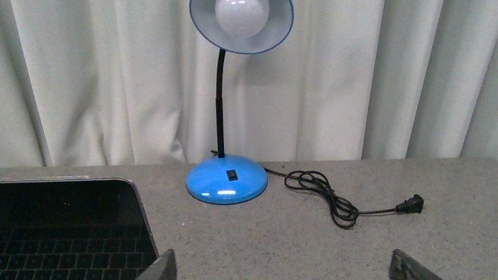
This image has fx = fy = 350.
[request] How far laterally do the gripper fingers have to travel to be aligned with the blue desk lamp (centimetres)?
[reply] 1.7 centimetres to the left
